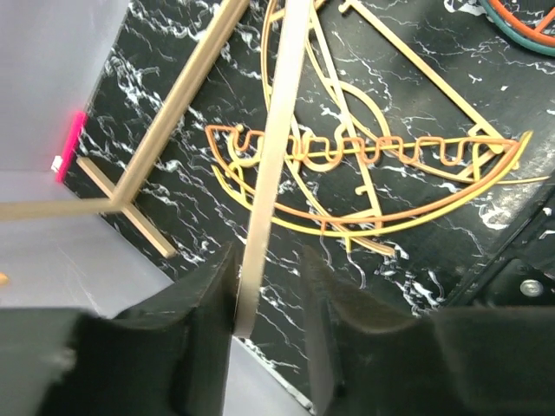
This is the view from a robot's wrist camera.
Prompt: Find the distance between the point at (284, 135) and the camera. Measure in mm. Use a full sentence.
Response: In this image, the depth of the point at (284, 135) is roughly 112 mm.

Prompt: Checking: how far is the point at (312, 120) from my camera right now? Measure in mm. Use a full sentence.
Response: The point at (312, 120) has a depth from the camera of 494 mm.

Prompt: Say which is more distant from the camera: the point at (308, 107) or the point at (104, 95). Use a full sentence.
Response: Between the point at (308, 107) and the point at (104, 95), the greater distance from the camera belongs to the point at (104, 95).

